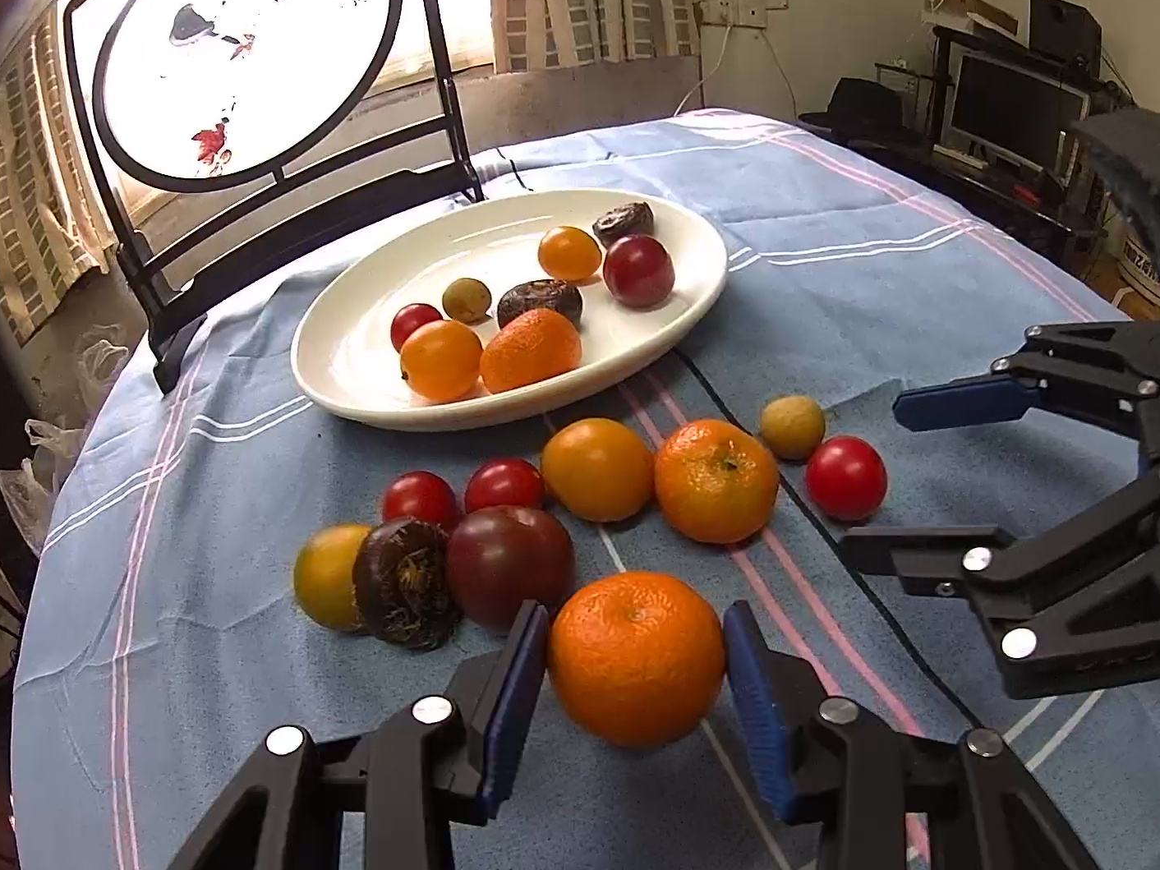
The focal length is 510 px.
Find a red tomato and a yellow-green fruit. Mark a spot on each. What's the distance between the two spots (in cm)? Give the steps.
Red tomato: pixel (844, 474), depth ≈ 16.4 cm
Yellow-green fruit: pixel (794, 426), depth ≈ 18.7 cm
Difference in the image plane ≈ 2.2 cm
Depth difference = 18.7 - 16.4 = 2.3 cm
Total distance = sqrt(difference in the image plane^2 + depth difference^2) = sqrt(2.2^2 + 2.3^2) = 3.2 cm
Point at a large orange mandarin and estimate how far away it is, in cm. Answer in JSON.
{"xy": [633, 645], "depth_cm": 10.7}
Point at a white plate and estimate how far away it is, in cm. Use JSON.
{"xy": [342, 356], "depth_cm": 25.4}
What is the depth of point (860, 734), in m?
0.069
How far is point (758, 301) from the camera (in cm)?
27.1
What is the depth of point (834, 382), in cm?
21.7
